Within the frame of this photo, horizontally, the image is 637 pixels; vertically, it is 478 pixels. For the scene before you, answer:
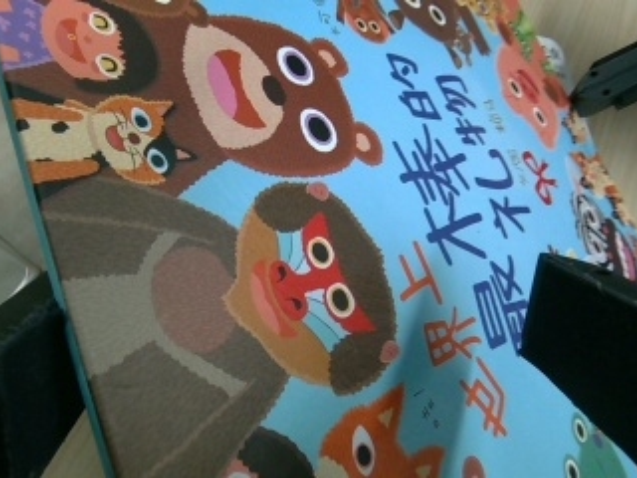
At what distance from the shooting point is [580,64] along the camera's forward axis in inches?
11.74

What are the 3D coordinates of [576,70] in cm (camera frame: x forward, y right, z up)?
(29.4, 16.7, 11.0)

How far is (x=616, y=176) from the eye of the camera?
0.28 m

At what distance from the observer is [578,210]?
0.20 metres

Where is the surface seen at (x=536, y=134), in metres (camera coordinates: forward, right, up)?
(0.202, 0.097, 0.047)

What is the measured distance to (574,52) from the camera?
0.30 metres

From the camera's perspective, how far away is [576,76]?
293mm

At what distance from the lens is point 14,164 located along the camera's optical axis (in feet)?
0.47

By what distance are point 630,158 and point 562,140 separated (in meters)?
0.10

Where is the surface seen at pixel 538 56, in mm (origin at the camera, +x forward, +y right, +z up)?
(236, 115, 96)

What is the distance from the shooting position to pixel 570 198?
200 millimetres

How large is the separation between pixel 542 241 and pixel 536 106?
0.08m

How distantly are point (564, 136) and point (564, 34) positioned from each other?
5.00 inches

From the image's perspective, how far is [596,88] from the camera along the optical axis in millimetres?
231

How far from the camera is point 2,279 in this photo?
0.430 feet
